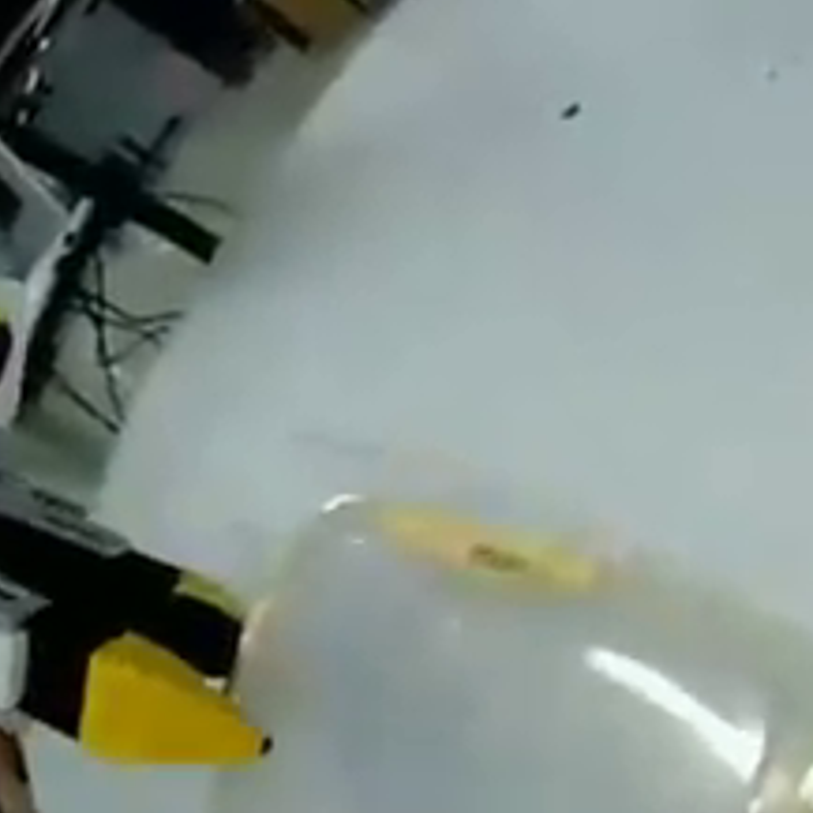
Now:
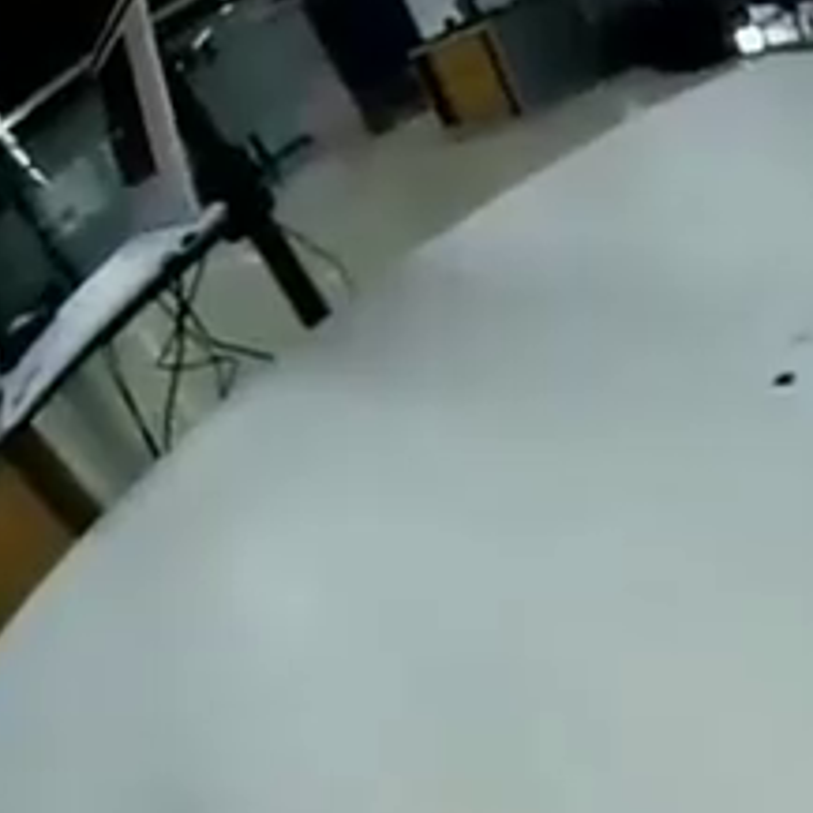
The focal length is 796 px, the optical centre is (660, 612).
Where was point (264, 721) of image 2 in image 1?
[245, 564]
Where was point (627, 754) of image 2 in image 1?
[503, 439]
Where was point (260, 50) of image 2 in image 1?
[93, 65]
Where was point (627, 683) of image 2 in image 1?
[493, 387]
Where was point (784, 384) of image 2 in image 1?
[578, 107]
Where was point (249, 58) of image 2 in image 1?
[85, 76]
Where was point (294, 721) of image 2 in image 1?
[266, 550]
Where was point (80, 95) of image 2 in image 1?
out of view
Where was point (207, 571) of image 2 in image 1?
[180, 483]
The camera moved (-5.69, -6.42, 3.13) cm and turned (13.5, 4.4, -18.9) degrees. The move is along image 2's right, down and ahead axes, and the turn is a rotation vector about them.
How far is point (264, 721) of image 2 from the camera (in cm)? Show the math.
Same point in image 1: (245, 564)
Lens distortion: too large to triangulate
Depth: about 33.3 cm
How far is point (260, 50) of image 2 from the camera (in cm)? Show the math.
Same point in image 1: (93, 65)
Lens distortion: too large to triangulate
Depth: about 412.1 cm
